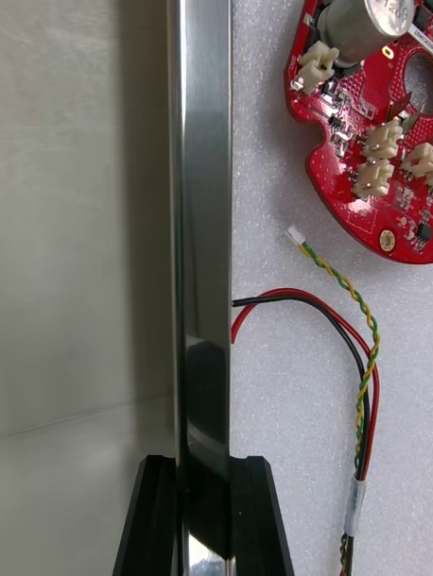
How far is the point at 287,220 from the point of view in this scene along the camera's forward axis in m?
0.126

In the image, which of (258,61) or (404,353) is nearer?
(258,61)

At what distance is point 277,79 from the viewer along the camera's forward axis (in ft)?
0.380

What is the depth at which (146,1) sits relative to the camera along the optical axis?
94 mm

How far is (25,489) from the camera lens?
4.01 inches

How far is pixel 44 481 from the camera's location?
10.4 centimetres

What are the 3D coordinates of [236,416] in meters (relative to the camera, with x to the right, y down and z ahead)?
(0.007, 0.045, 0.131)

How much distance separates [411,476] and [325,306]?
4.10 inches

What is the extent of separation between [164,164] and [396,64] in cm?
9.2

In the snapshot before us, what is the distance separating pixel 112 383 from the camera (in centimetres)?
10.7

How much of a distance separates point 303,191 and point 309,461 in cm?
10.4

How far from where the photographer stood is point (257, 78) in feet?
0.370

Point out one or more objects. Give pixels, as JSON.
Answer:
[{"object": "circuit board", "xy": [375, 163]}]

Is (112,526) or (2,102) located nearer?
(2,102)

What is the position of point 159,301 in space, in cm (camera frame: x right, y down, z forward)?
(-1.7, 0.4, 10.9)

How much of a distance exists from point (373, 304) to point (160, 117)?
10.5 cm

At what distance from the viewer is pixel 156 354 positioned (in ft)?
0.367

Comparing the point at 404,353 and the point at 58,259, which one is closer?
the point at 58,259
